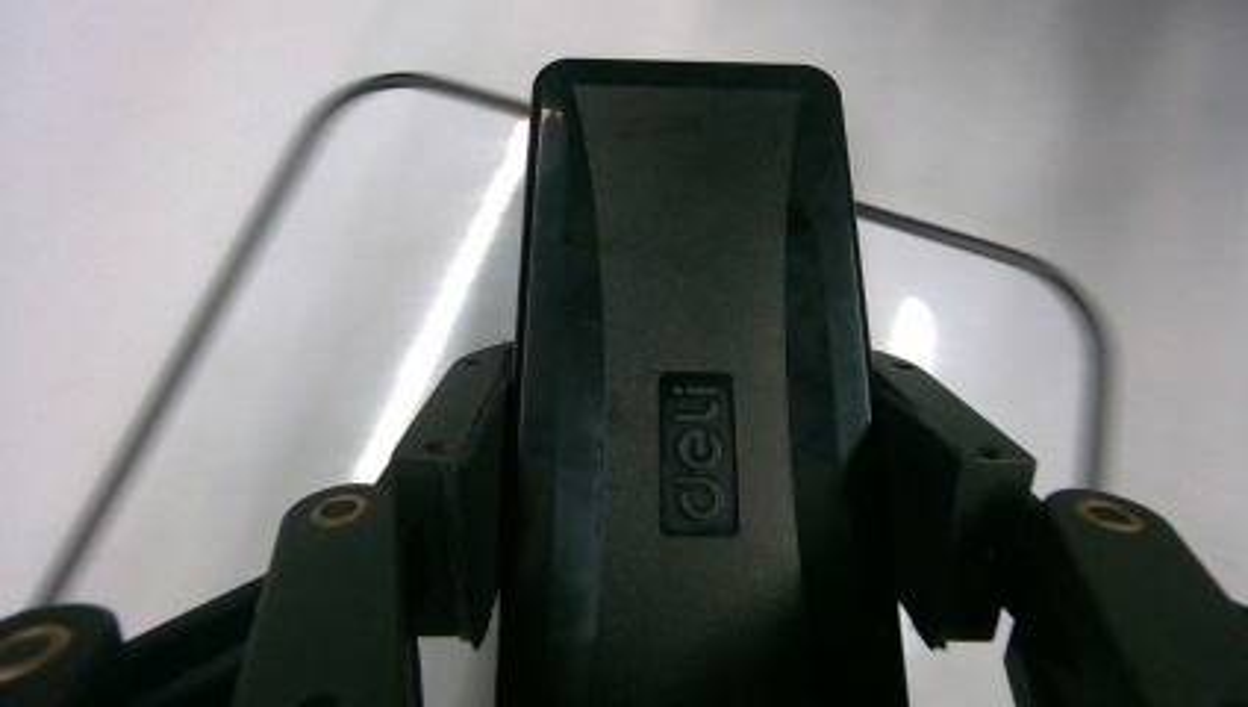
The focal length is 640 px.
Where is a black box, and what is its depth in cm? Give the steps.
Location: (693, 384)
Endpoints: (519, 382), (866, 382)
Apparent span = 866 − 519 = 347 px
Real span ≈ 4.4 cm
Depth = focal length × real span / apparent span = 640 × 4.4 / 347 = 8.1 cm
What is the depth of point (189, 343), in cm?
12.7
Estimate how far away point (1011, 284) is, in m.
0.13
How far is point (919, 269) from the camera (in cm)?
12.7
